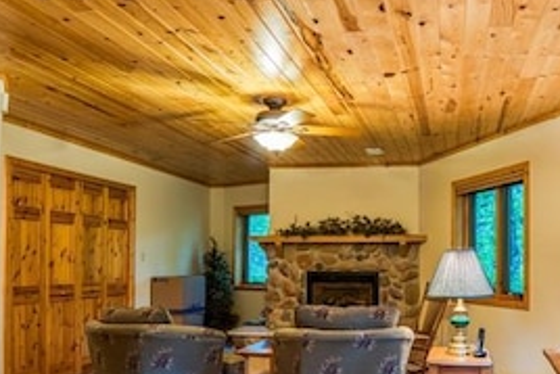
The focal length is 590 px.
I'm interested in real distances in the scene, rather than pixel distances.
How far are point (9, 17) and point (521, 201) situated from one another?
3952mm

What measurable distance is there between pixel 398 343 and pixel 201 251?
527 cm

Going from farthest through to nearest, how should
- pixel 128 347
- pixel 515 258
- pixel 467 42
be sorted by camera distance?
pixel 515 258 → pixel 128 347 → pixel 467 42

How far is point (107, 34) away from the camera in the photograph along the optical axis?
134 inches

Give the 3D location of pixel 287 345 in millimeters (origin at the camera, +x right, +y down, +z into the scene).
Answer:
(62, 964, 3539)

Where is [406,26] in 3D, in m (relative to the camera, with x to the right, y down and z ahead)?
(0.66, -0.80, 3.04)

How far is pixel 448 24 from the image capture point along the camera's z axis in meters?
2.96

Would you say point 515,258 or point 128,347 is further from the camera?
point 515,258

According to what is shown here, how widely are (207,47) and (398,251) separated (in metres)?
3.68

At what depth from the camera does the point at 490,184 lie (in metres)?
5.35

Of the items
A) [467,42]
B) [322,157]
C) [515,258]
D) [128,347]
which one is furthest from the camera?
[322,157]

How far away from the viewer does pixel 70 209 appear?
614 cm

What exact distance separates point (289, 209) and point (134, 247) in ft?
5.77

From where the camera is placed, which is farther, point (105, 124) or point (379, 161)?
point (379, 161)

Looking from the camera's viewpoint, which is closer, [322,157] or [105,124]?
[105,124]

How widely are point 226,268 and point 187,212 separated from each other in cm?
94

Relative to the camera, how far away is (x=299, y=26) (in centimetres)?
313

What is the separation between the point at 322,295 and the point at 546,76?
12.7 feet

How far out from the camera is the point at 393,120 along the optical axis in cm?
490

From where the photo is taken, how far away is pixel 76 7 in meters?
3.10

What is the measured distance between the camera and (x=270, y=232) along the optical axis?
703cm

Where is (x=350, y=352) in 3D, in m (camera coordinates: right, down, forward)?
(0.43, 0.98, 3.42)

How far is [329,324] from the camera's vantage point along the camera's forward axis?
3519 millimetres
